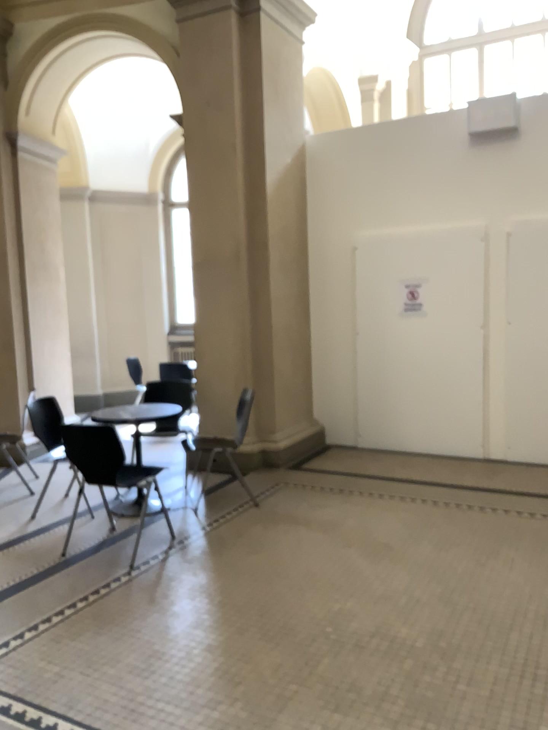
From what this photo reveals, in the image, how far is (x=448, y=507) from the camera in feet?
14.2

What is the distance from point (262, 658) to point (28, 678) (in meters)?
0.93

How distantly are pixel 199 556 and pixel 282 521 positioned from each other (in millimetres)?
716

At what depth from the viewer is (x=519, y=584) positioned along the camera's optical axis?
3150mm

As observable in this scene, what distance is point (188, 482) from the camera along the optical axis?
14.8 ft

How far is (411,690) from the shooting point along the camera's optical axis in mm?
2316

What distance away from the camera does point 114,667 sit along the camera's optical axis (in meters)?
2.52

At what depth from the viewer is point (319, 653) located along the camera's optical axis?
2576 mm

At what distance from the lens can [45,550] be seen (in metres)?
3.81

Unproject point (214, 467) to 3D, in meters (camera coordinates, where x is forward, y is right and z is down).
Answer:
(4.98, -0.49, 0.85)

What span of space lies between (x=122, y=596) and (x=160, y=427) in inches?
58.3

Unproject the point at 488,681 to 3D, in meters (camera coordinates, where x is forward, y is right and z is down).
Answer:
(2.35, 0.81, 1.22)

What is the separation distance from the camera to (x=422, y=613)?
288 cm

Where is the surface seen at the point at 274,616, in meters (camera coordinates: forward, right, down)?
(2.90, -0.01, 1.19)

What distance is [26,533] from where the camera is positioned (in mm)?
4109
